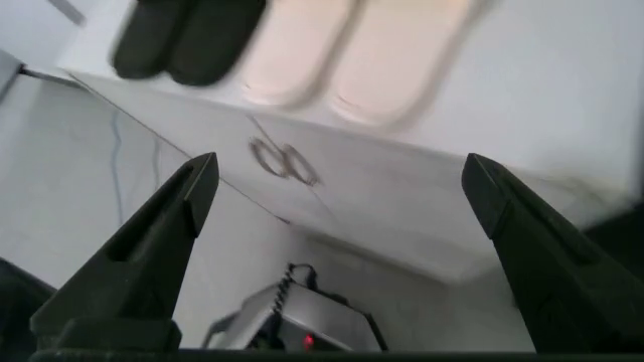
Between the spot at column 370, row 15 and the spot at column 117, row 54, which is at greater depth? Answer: the spot at column 117, row 54
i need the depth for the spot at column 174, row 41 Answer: 38.5 centimeters
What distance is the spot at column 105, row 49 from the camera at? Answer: 44.8 centimeters
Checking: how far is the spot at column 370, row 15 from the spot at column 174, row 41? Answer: 22.8 centimeters
